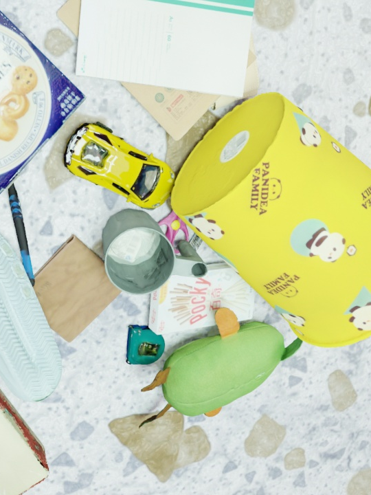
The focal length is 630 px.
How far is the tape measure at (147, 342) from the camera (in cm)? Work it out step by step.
Edges: (145, 325), (145, 364)
Real size: about 5.4 cm
Apparent size = 364 - 325 = 39 px
Distance from the camera = focal length * real size / apparent size = 630 * 5.4 / 39 = 87.2 cm
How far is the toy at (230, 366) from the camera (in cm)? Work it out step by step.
Edges: (139, 426), (250, 322)
Real size: about 21.3 cm
Apparent size = sqrt((250 - 139)^2 + (426 - 322)^2) = 152 px
Distance from the camera = focal length * real size / apparent size = 630 * 21.3 / 152 = 88.3 cm
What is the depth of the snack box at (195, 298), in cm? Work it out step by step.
Edges: (149, 311), (254, 292)
Real size: about 14.7 cm
Apparent size = sqrt((254 - 149)^2 + (311 - 292)^2) = 107 px
Distance from the camera = focal length * real size / apparent size = 630 * 14.7 / 107 = 86.6 cm
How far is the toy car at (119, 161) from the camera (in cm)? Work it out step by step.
Edges: (68, 139), (171, 190)
Real size: about 14.3 cm
Apparent size = sqrt((171 - 68)^2 + (190 - 139)^2) = 115 px
Distance from the camera = focal length * real size / apparent size = 630 * 14.3 / 115 = 78.3 cm
